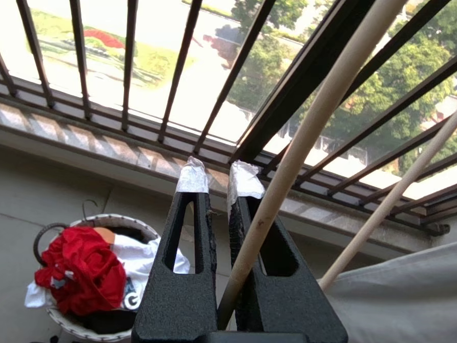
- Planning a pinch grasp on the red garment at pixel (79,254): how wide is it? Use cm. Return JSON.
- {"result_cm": 24.1}
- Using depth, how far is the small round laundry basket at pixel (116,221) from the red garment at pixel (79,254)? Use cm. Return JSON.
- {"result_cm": 18.8}
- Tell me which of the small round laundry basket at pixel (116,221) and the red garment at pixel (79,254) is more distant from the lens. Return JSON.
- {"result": "small round laundry basket"}
